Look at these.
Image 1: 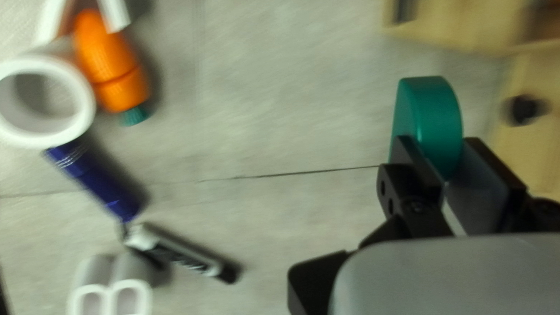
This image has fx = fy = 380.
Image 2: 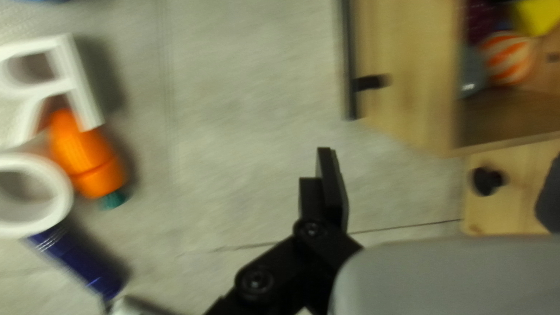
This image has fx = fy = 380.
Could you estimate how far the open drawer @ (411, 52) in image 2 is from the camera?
Depth: 243 millimetres.
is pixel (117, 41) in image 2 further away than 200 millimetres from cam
yep
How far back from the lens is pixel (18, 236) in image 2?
The depth is 308 millimetres.
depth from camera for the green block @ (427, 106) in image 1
I'd estimate 149 millimetres.
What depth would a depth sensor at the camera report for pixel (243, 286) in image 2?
About 96 millimetres from the camera.
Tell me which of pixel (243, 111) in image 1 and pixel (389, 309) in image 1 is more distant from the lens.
Pixel (243, 111) in image 1 is the farther one.
